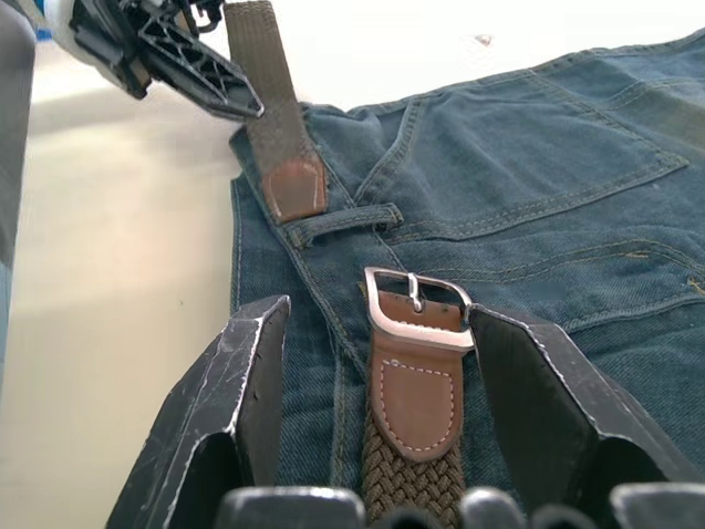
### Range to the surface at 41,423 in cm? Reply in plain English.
I'd say 15.6 centimeters.

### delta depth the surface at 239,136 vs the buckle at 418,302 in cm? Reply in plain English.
The surface at 239,136 sits 10.0 centimeters further back.

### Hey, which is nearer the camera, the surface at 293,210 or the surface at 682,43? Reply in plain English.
Closer: the surface at 293,210

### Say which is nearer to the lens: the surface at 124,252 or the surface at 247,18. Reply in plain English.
The surface at 124,252, I think.

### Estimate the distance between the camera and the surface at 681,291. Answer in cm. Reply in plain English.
Looks like 18.1 centimeters.

